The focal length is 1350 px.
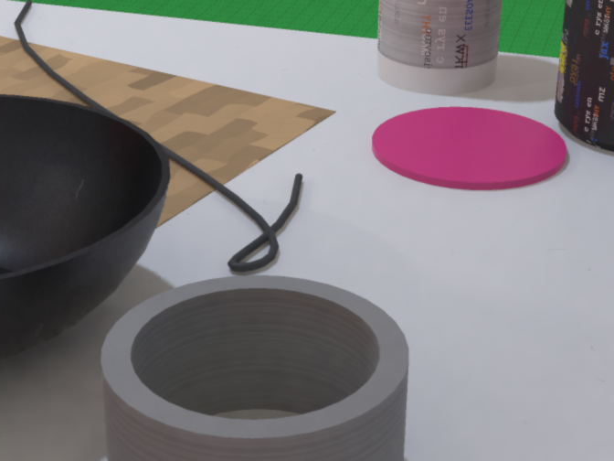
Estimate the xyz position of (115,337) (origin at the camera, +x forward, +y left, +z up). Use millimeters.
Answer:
(417, 59, -33)

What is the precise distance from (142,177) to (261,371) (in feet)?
0.362

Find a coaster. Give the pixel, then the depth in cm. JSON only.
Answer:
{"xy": [469, 148], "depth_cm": 66.5}

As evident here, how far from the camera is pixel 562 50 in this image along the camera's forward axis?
683mm

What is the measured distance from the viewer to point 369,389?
0.392 metres

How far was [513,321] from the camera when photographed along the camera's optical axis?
52.3cm

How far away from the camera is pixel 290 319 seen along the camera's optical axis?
45.0 centimetres

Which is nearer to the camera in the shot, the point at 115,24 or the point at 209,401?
the point at 209,401

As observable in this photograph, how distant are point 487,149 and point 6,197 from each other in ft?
0.778

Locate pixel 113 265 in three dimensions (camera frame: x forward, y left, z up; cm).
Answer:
(46.2, 6.6, -1.2)

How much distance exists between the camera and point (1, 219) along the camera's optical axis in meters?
0.566

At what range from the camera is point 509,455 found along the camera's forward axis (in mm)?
444

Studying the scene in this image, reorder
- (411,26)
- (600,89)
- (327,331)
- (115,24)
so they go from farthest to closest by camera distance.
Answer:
1. (115,24)
2. (411,26)
3. (600,89)
4. (327,331)

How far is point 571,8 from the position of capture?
66.6 centimetres

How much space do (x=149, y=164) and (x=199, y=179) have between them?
0.111 m

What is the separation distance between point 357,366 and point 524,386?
0.250ft

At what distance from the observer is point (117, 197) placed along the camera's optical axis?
544 mm

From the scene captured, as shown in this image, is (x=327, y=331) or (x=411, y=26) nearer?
(x=327, y=331)
